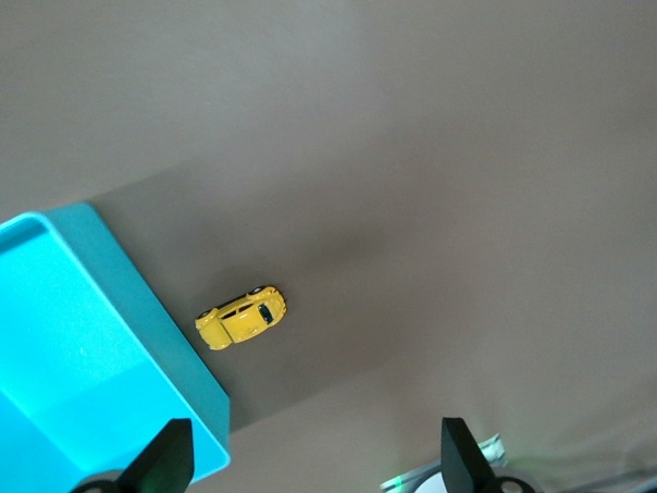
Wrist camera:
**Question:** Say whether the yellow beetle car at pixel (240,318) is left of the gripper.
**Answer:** Yes

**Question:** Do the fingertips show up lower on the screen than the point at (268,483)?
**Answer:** No

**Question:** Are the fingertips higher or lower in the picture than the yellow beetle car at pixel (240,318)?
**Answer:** Lower

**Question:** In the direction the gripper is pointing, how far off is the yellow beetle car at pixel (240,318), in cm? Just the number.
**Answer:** 31.3

